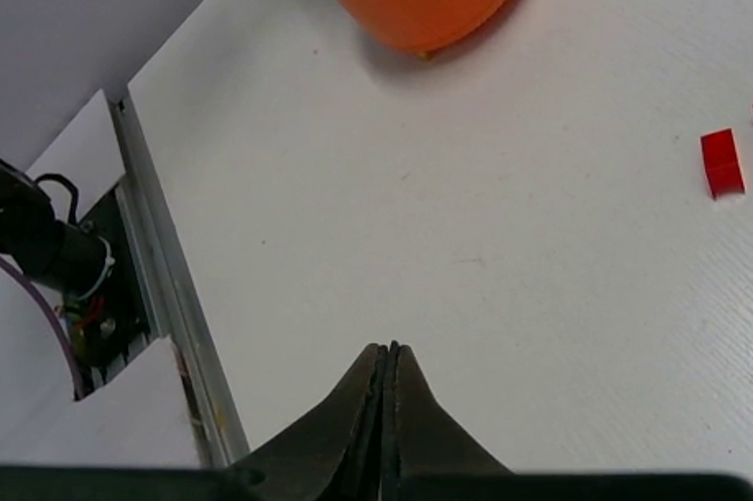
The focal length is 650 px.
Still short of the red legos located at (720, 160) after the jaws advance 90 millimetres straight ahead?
Yes
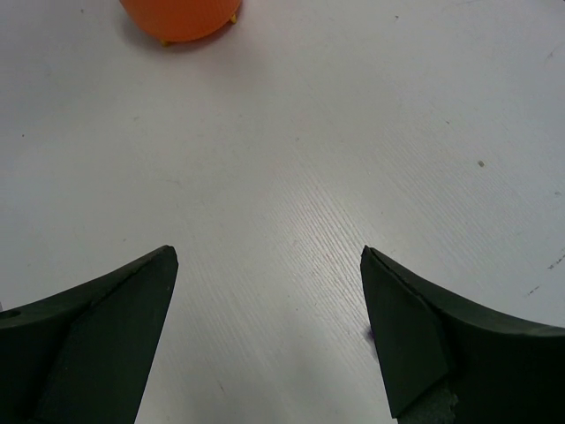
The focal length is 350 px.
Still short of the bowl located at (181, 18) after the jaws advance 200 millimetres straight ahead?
Yes
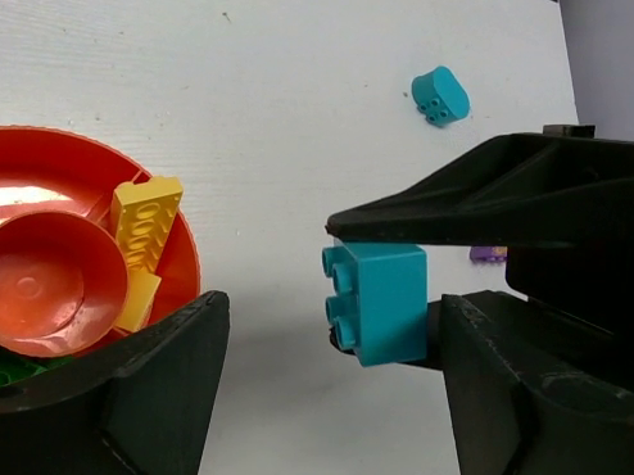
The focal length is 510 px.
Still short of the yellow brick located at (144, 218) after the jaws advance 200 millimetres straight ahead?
No
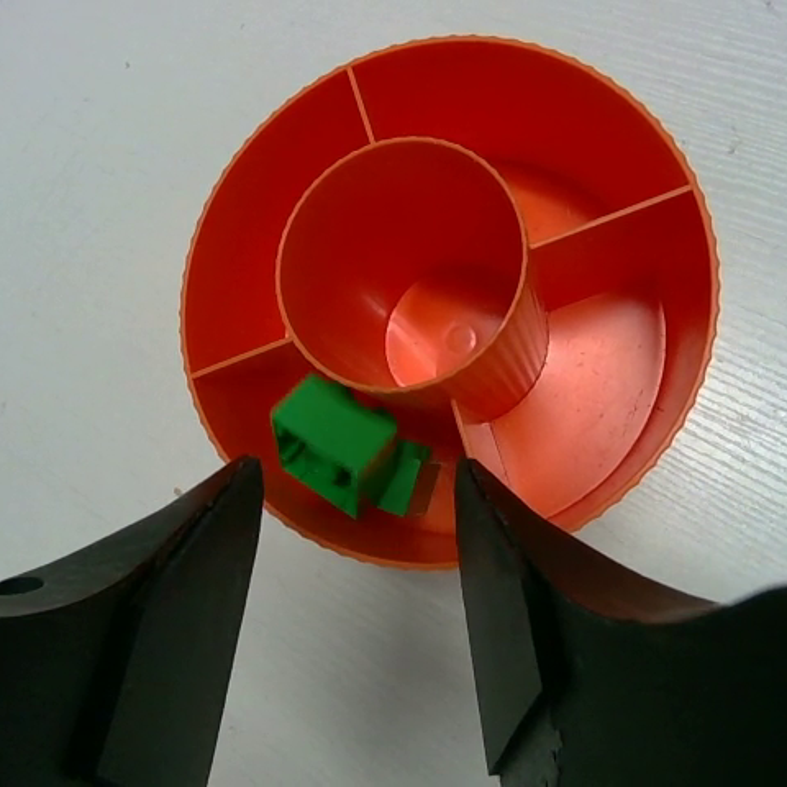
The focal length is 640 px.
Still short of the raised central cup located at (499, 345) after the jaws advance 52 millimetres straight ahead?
No
